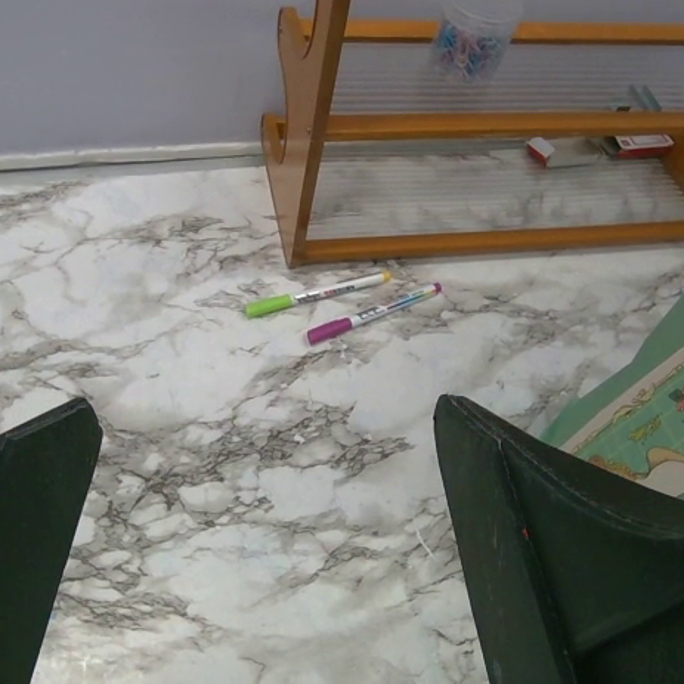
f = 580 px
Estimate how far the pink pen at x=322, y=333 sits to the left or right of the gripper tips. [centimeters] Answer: 3 right
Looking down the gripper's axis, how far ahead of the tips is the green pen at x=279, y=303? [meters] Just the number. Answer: 0.27
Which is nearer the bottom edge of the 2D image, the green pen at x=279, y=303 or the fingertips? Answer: the fingertips
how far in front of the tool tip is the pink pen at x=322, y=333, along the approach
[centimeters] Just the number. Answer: 24
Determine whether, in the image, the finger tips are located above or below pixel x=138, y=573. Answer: above
